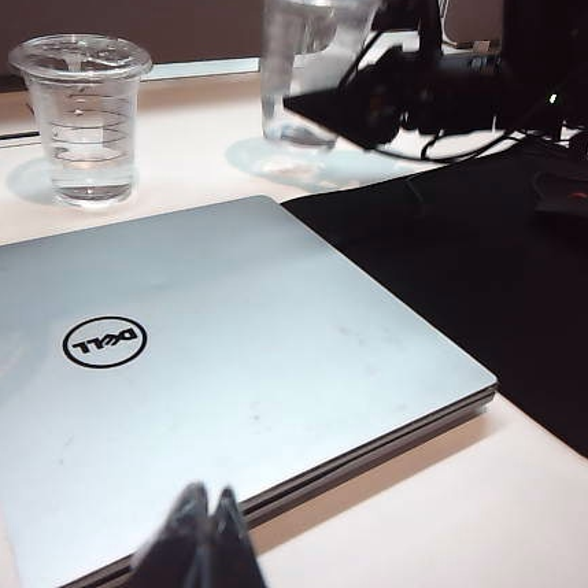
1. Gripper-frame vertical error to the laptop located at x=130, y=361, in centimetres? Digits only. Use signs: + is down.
10.8
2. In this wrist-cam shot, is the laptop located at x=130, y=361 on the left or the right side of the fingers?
left
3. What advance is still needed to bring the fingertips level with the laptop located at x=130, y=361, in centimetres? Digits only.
17.3
